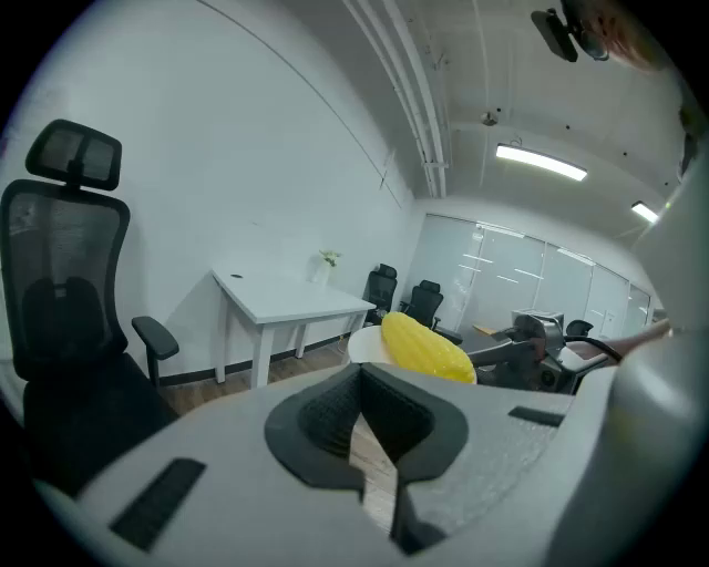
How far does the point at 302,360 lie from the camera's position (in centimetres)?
156.4

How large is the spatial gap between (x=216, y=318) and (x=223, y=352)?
9.61 inches

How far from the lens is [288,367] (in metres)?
1.388

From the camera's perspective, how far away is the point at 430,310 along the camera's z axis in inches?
102.09

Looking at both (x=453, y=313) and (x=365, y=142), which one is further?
(x=453, y=313)

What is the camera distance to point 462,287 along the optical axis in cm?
257.0

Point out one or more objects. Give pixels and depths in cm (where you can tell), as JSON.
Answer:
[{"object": "corn", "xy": [427, 346]}, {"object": "white table", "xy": [291, 301], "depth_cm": 72.9}]

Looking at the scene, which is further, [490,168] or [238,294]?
[490,168]

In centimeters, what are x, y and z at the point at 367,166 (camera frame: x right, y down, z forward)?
(11.7, -123.6, 157.8)

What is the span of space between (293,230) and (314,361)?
128.1cm

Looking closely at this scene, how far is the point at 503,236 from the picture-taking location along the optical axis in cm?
223.2

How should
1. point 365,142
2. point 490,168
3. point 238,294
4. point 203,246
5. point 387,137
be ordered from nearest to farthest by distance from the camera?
1. point 238,294
2. point 203,246
3. point 365,142
4. point 387,137
5. point 490,168

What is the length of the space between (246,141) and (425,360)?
4.024 ft

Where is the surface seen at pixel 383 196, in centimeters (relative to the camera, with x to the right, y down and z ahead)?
(35.9, -112.0, 202.8)

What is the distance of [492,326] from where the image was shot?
2.286 metres

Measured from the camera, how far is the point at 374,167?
1.685 m

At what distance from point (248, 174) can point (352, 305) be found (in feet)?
3.320

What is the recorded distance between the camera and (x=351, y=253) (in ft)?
6.067
